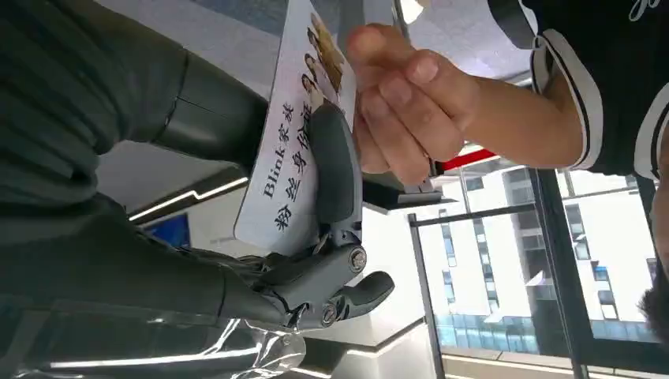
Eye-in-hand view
What's the camera's distance to the surface at (278, 19)?

1.69 m

For the log: distance between the surface at (278, 19) and the surface at (233, 204)?

3.04 m

From where this photo was taken, how far away is the surface at (233, 204)?

4.37 m

